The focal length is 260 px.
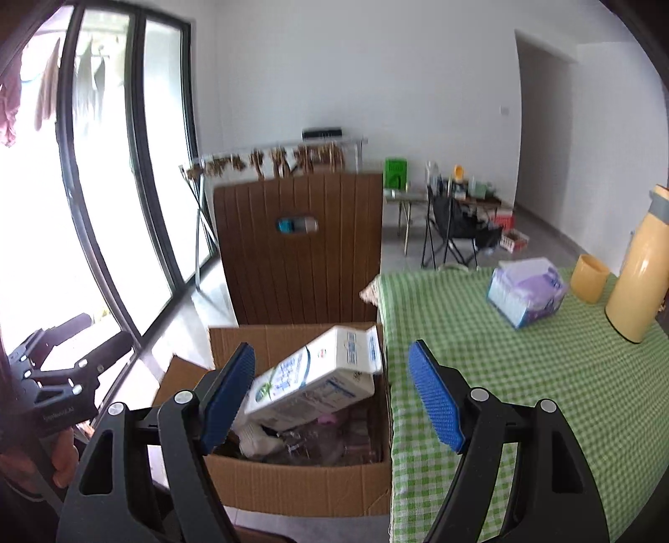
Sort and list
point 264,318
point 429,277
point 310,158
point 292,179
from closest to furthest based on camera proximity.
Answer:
point 429,277
point 292,179
point 264,318
point 310,158

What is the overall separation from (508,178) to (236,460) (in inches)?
113.88

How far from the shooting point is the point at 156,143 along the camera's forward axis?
133.3 cm

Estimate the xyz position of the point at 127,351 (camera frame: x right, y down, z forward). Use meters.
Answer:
(-0.142, 0.052, 0.130)

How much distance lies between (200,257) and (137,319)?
0.864 metres

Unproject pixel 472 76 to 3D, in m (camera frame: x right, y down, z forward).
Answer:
(1.278, -1.831, 1.549)

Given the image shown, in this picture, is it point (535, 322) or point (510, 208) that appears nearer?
point (535, 322)

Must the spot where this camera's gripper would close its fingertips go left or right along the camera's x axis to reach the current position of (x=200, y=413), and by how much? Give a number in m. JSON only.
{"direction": "left", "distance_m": 0.043}

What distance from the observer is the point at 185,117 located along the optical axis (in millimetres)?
1532

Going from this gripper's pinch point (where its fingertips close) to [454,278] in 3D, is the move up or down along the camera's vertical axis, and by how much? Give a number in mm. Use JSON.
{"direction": "up", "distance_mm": 32}

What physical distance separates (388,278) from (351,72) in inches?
82.77

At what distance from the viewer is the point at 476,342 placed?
0.320m

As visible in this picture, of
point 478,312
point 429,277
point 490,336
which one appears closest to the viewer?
point 490,336

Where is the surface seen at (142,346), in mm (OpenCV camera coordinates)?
(-1221, 448, 1274)

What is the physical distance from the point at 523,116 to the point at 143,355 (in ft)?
17.090

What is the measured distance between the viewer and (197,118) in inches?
64.24

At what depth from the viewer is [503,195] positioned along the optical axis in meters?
2.135

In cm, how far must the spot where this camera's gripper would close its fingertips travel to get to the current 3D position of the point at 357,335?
19.3

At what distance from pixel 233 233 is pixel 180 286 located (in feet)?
4.998

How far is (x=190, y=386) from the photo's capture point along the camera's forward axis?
1.166 ft

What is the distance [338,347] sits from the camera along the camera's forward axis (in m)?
0.293

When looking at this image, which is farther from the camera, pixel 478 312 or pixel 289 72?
pixel 289 72

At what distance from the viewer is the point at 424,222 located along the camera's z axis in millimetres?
2112

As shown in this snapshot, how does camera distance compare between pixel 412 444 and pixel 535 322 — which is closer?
pixel 412 444

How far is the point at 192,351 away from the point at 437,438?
1.470 meters

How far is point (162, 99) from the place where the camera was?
4.093ft

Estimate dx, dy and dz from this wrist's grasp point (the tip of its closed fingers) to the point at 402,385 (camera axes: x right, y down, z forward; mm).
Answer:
(81, 93, 149)
